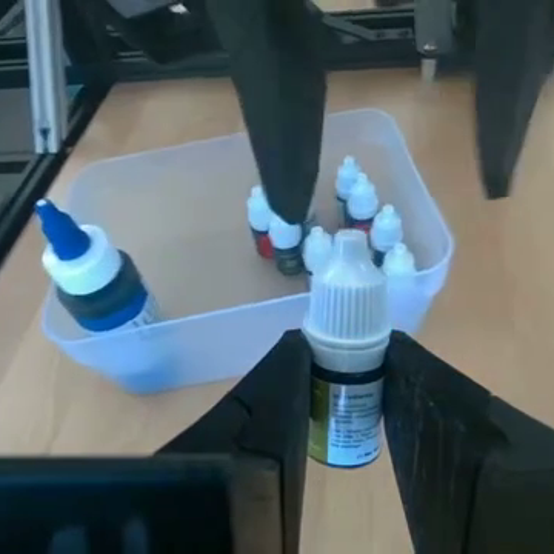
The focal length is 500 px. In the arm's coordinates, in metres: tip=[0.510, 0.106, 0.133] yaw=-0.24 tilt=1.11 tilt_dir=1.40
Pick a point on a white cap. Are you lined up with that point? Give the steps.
White cap: pixel (347, 293)
Where the gripper would land if lowered vertically: (349, 359)
Error right in the picture ~ 0.001 m
Error up in the picture ~ -0.001 m
Picture right, in the arm's axes = (cos(yaw), sin(yaw)) = (cos(-0.24), sin(-0.24)) = (0.971, -0.238)
Picture up, in the arm's axes = (-sin(yaw), cos(yaw)) = (0.238, 0.971)
Move = error right * picture right + error up * picture up = 0.001 * (0.971, -0.238) + (-0.001) * (0.238, 0.971) = (0.001, -0.001) m
New position = tip + move = (0.510, 0.106) + (0.001, -0.001) = (0.511, 0.105) m
Length of the move = sqrt(0.001**2 + (-0.001)**2) = 0.001 m
Lined up (within 0.02 m)? 0.001 < 0.02, so yes
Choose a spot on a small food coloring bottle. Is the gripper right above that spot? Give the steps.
Small food coloring bottle: pixel (347, 403)
Where the gripper would land if lowered vertically: (349, 359)
Error right in the picture ~ -0.001 m
Error up in the picture ~ -0.014 m
Picture right, in the arm's axes = (cos(yaw), sin(yaw)) = (cos(-0.24), sin(-0.24)) = (0.971, -0.238)
Picture up, in the arm's axes = (-sin(yaw), cos(yaw)) = (0.238, 0.971)
Move = error right * picture right + error up * picture up = -0.001 * (0.971, -0.238) + (-0.014) * (0.238, 0.971) = (-0.004, -0.013) m
New position = tip + move = (0.510, 0.106) + (-0.004, -0.013) = (0.506, 0.093) m
Length of the move = sqrt((-0.004)**2 + (-0.013)**2) = 0.014 m
Lined up (within 0.02 m)? 0.014 < 0.02, so yes
